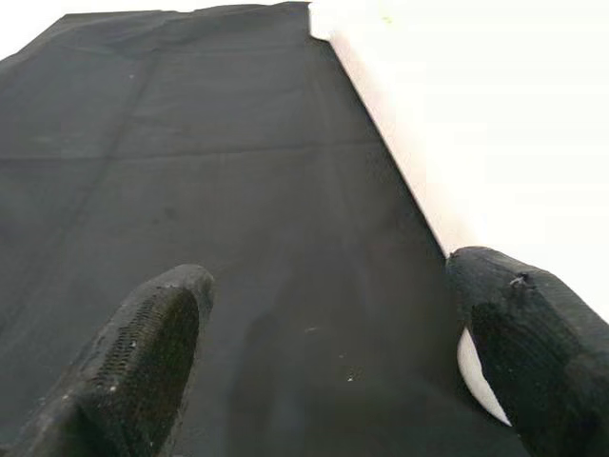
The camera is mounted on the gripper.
The estimated depth of the point at (150,360) from the camera is 6.8 centimetres.
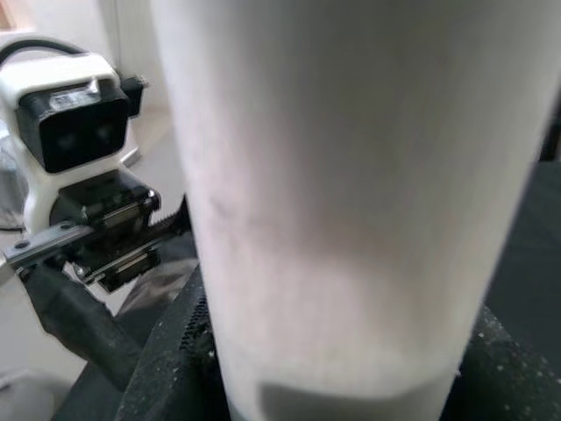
The estimated depth of the point at (195,140) from the camera is 5.2 centimetres.
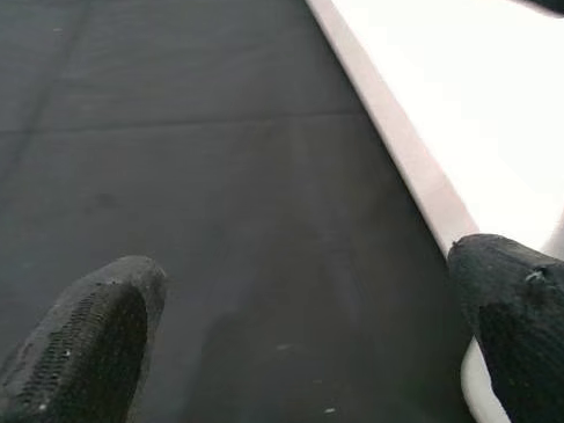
The estimated depth of the point at (26,247) from the camera is 22.2 centimetres.
